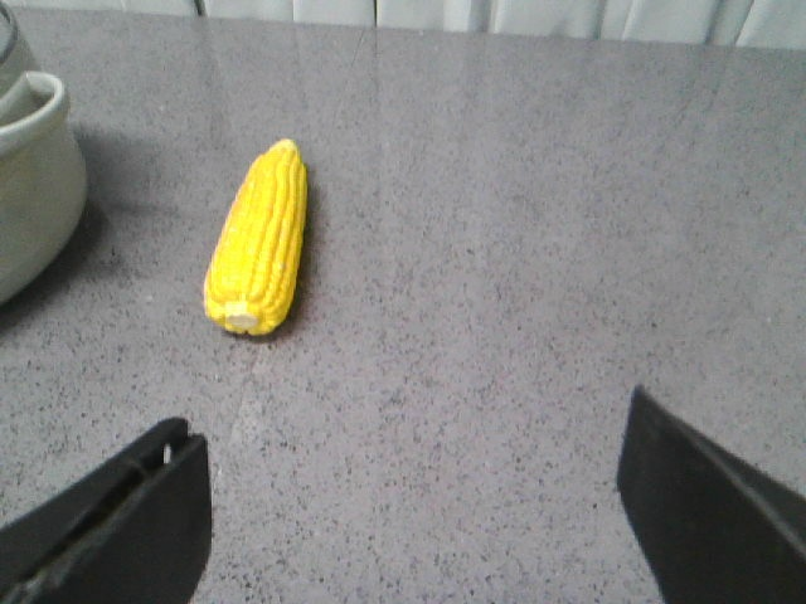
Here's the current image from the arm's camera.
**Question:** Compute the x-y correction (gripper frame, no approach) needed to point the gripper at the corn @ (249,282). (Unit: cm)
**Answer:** 8.8 left, 4.9 down

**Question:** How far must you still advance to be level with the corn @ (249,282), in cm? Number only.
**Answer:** 22.8

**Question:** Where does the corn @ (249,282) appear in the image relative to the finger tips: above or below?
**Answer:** above

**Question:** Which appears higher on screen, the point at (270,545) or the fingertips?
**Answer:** the fingertips

